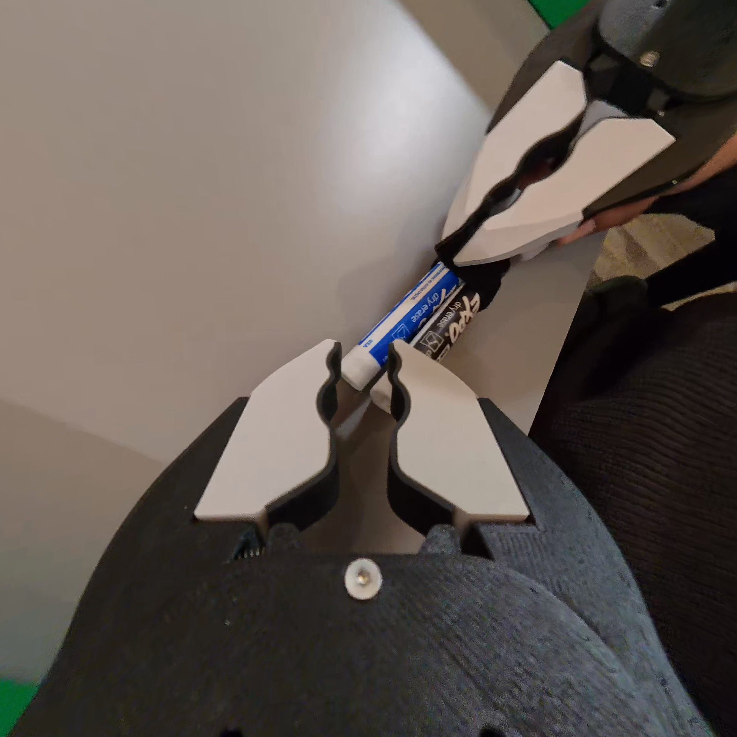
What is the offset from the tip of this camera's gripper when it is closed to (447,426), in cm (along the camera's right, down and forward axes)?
(2.3, 2.5, -5.9)

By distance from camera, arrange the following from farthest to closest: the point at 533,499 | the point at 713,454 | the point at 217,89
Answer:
the point at 713,454 > the point at 217,89 > the point at 533,499

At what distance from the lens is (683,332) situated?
0.235 m

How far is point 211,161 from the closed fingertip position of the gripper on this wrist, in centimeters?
12.8

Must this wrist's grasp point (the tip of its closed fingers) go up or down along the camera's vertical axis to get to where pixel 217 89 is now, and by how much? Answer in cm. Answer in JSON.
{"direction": "up", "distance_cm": 14.2}

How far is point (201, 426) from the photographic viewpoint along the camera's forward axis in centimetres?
14.3

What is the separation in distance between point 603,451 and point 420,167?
228mm

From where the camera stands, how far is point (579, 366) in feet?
0.845

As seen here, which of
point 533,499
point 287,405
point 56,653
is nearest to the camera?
point 533,499

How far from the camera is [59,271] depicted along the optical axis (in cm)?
13.2

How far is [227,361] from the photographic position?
15.0cm

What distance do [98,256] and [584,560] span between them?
0.198 metres

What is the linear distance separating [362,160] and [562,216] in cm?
12.4

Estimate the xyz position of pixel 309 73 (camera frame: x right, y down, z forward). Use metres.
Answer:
(-0.036, -0.181, 0.189)

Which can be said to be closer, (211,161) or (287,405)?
(287,405)

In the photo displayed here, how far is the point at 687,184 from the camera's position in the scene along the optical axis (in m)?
0.184

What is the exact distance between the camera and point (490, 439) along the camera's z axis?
8.1cm

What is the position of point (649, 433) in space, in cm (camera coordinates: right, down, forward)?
(18.4, 4.2, 20.2)

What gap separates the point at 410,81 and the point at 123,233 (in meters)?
0.213

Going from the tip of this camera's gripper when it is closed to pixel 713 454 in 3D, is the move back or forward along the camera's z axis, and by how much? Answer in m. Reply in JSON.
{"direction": "forward", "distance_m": 0.049}

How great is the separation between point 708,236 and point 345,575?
2743mm

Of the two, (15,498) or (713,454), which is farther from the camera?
(713,454)

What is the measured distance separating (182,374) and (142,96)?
14.1 centimetres

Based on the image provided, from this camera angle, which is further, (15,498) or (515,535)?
(15,498)

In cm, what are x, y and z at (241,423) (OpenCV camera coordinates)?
(-3.5, 1.5, 8.6)

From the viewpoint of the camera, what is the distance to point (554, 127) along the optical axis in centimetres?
14.0

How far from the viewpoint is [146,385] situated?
137 mm
